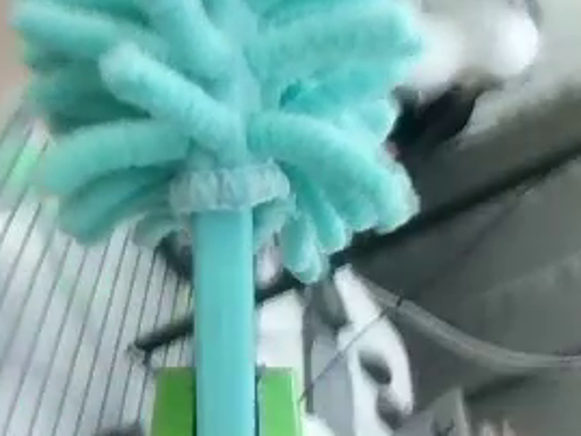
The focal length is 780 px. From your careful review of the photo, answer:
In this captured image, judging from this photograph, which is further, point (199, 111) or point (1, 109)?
point (1, 109)

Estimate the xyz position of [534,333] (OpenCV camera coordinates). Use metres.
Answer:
(0.981, 0.458, 3.018)

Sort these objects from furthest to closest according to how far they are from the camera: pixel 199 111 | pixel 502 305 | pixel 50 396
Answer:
pixel 502 305 > pixel 50 396 > pixel 199 111

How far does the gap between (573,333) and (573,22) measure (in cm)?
151.2

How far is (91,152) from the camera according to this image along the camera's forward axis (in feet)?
0.391

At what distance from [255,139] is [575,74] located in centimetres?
387.3

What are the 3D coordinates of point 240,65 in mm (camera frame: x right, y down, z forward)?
(-8, -24, 121)

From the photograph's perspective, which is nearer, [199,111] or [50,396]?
[199,111]

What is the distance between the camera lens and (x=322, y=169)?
127mm

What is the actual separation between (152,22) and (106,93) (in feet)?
0.047

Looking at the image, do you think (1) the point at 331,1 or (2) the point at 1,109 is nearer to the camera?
(1) the point at 331,1

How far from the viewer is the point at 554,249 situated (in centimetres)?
315.9

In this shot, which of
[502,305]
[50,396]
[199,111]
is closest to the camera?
[199,111]

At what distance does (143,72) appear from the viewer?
0.360 ft

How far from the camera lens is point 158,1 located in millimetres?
110

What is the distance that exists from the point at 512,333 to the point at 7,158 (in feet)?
8.360

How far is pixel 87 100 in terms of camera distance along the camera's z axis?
12.2 cm

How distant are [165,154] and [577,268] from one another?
319.3 cm

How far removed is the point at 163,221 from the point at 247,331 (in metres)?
0.025

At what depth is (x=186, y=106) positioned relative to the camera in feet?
0.373

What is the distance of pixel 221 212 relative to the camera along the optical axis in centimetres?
12.4

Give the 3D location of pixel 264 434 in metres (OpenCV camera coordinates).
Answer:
(-0.004, 0.035, 0.125)

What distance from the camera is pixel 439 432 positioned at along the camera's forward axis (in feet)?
3.746
